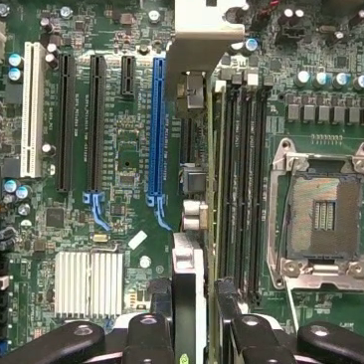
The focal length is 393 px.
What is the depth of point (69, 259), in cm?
26.1
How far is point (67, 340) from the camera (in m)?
0.095
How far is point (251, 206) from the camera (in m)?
0.265
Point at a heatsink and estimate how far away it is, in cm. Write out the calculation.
Pixel: (88, 280)
Endpoints: (54, 283), (122, 283)
Size in pixels = 122 − 54 = 68 px
Real size ≈ 4.6 cm
Depth = focal length × real size ÷ size in pixels = 393 × 4.6 ÷ 68 = 26.6 cm
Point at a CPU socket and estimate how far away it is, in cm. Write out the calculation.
Pixel: (327, 212)
Endpoints: (320, 286), (325, 154)
Size in pixels = √((325 − 320)² + (286 − 154)²) = 132 px
Real size ≈ 8.8 cm
Depth = focal length × real size ÷ size in pixels = 393 × 8.8 ÷ 132 = 26.2 cm
